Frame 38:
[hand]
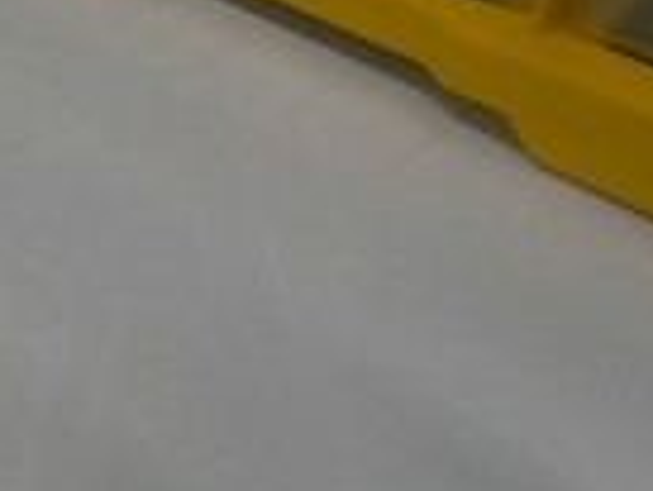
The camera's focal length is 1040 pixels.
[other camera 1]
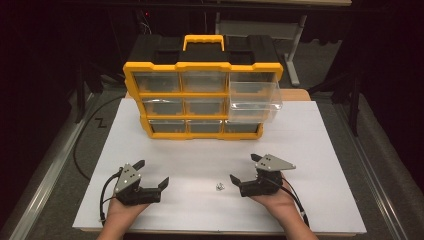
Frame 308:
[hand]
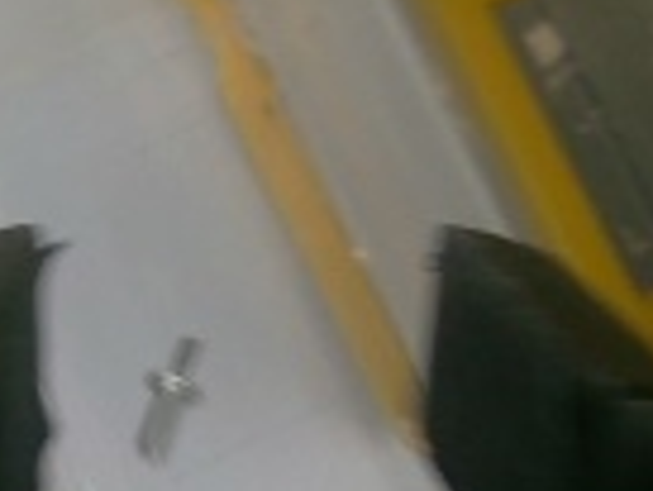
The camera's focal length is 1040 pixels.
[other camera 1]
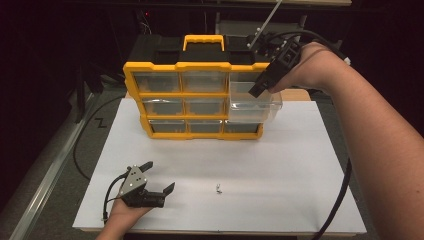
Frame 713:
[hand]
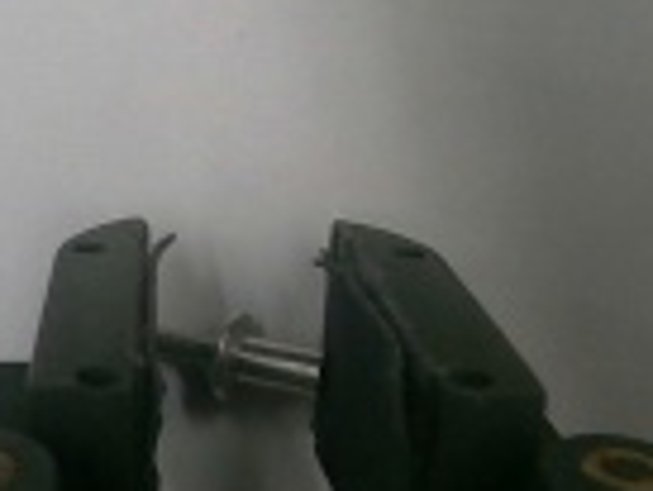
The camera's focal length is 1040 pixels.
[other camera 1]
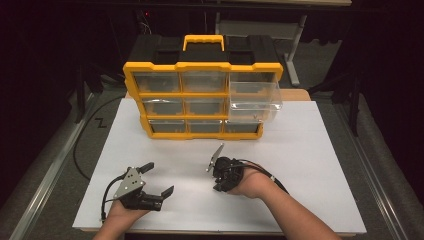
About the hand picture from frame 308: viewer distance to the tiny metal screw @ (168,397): 394 mm
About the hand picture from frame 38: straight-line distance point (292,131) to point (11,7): 94 mm
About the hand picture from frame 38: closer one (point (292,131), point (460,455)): Point (460,455)
